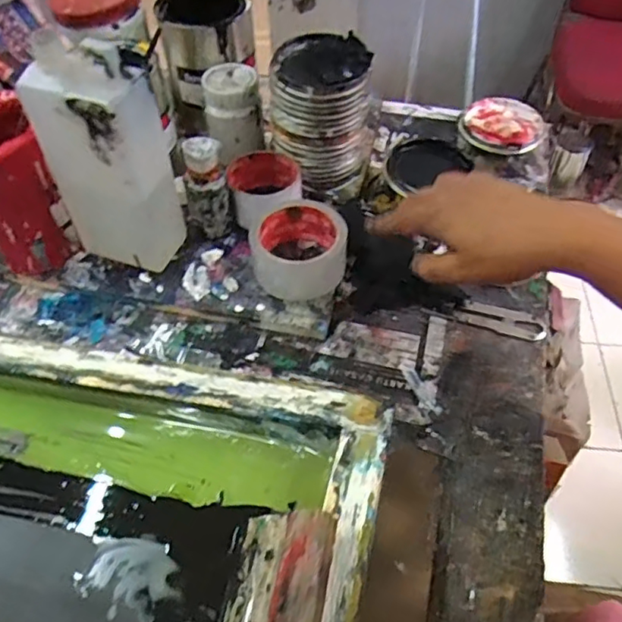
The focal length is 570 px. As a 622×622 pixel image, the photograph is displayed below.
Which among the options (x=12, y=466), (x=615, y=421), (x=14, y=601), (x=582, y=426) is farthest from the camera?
(x=615, y=421)

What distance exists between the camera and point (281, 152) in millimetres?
636

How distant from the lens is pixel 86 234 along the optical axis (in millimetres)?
583

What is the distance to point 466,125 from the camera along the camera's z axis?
0.741 meters

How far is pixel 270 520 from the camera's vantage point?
375 mm

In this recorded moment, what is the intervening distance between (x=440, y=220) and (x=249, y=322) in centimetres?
21.7

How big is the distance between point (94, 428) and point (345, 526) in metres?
0.228

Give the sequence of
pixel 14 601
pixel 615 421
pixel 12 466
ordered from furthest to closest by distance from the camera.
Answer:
pixel 615 421
pixel 12 466
pixel 14 601

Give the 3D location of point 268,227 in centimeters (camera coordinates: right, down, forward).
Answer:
(-4.2, -8.3, 57.5)

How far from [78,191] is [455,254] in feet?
1.193

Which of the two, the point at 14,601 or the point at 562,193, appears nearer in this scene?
the point at 14,601

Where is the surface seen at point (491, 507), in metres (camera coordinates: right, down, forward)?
(0.143, 0.156, 0.459)

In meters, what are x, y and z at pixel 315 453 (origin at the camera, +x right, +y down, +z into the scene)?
(0.003, 0.109, 0.437)

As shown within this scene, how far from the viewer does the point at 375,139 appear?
74.5 centimetres

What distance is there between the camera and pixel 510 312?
0.568m

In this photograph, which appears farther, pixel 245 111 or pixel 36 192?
pixel 245 111

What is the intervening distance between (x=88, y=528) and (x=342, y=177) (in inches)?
17.37

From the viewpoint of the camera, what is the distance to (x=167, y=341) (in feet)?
1.829

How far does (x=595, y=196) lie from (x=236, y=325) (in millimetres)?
1734

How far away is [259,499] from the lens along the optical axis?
1.389 feet

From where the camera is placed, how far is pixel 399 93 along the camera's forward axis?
2.120 m

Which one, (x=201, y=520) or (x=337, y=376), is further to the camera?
(x=337, y=376)

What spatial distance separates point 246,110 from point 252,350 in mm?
275
